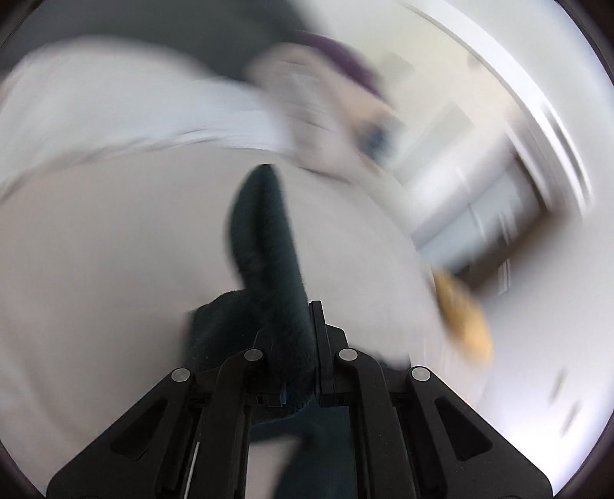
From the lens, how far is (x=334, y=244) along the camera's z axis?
25.48 inches

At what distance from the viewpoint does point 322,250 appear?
1.906 ft

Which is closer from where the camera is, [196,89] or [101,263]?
[101,263]

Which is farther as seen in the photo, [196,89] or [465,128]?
[465,128]

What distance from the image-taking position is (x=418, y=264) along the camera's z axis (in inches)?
48.73

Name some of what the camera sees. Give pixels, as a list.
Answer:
- dark green garment (264, 238)

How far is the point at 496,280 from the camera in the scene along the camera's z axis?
6.850 ft

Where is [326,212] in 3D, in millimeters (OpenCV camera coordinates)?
(82, -126, 771)

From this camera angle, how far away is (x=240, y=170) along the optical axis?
0.581m

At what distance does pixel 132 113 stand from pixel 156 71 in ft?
0.594

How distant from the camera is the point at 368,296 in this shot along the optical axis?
0.581m

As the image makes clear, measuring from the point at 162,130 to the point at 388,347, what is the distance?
0.694m

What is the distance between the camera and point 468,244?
3.162 metres

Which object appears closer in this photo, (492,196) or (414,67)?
(414,67)

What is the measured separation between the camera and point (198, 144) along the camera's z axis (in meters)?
0.527

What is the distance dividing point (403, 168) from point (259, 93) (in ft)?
5.641

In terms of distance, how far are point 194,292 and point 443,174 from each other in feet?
8.275

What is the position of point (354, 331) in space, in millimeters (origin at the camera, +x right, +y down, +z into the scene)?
(105, 157, 448)
